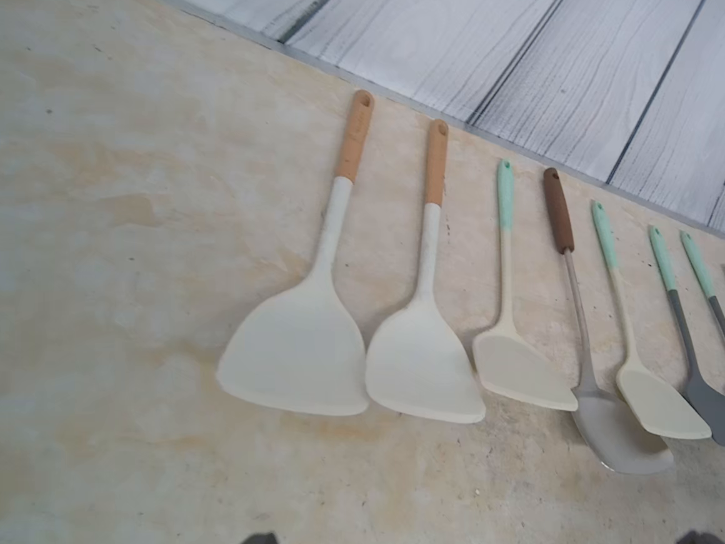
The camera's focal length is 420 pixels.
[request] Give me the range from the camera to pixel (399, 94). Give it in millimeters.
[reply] Around 510 mm.
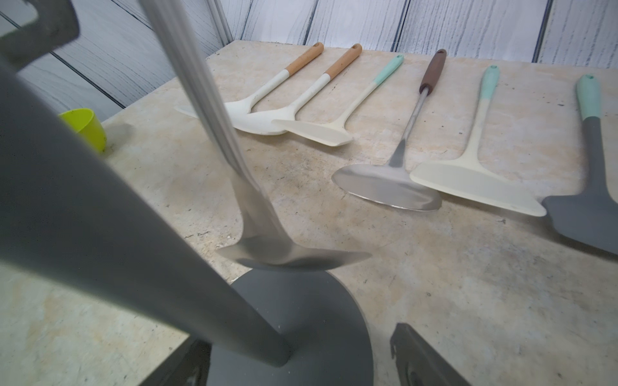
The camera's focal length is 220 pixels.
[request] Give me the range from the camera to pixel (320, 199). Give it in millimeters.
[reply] Around 240 mm.
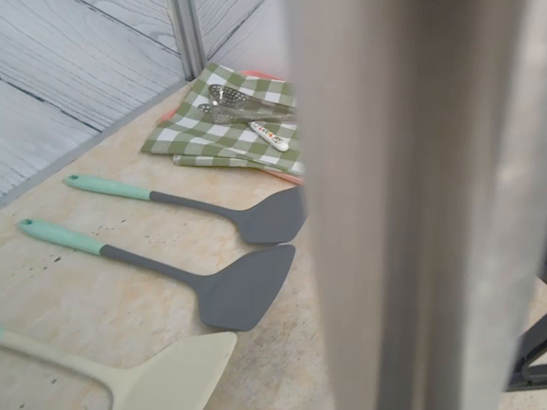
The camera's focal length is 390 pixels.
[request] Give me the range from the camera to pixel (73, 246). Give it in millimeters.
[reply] Around 492 mm.
